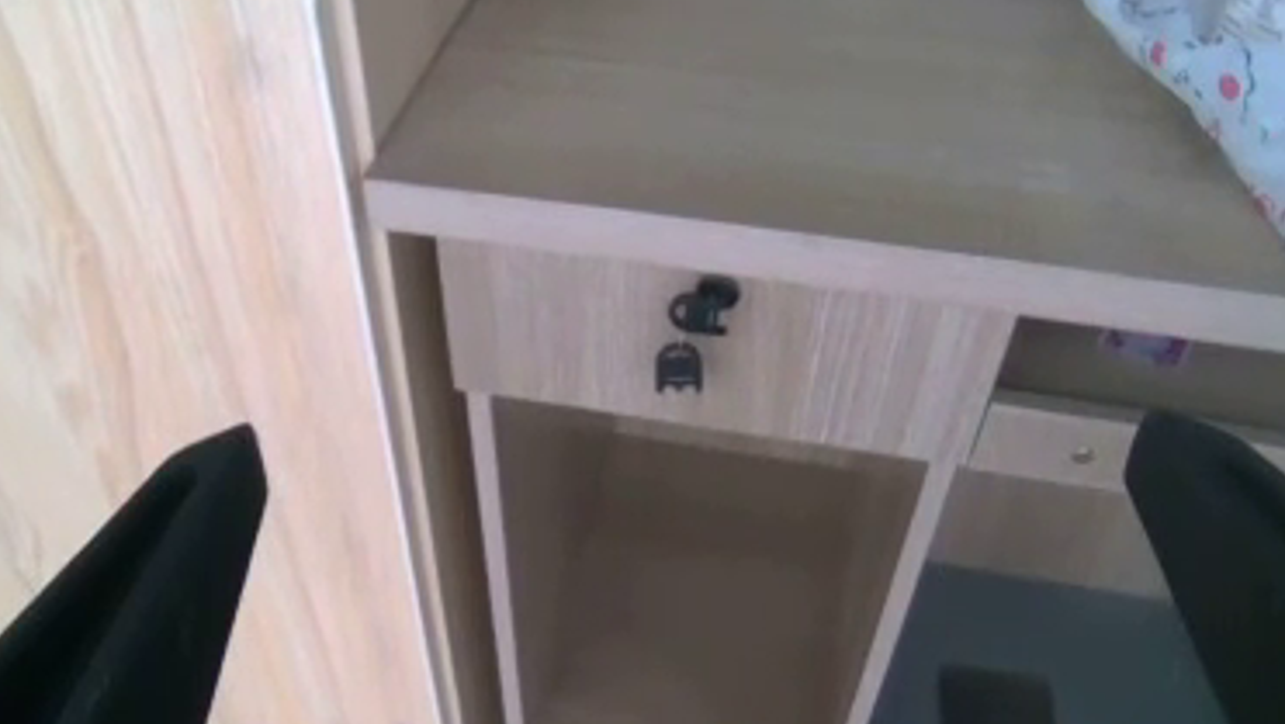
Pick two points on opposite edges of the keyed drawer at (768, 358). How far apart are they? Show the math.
Real size ~ 27.1 cm
Opposite edges: (449, 314), (977, 387)
Size in pixels = sqrt((977 - 449)**2 + (387 - 314)**2) = 533 px
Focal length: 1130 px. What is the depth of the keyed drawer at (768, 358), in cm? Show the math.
Depth = focal length * real size / size in pixels = 1130 * 27.1 / 533 = 57.5 cm
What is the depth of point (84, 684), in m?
0.092
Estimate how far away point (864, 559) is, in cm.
87.1
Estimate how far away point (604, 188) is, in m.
0.520
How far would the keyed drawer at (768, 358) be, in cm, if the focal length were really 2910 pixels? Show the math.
Depth = focal length * real size / size in pixels = 2910 * 27.1 / 533 = 148.0 cm
